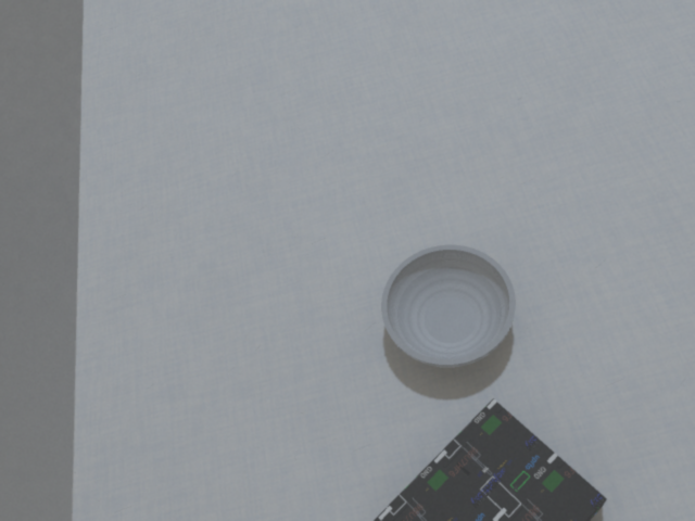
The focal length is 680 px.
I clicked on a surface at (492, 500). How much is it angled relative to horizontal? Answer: 0 degrees
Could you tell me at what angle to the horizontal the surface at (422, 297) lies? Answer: 33 degrees
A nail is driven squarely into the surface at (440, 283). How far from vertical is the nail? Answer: 35 degrees
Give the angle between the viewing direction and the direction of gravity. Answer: 32 degrees
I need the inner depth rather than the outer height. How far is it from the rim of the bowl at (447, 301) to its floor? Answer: 1.2 in
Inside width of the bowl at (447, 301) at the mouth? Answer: 3.5 in
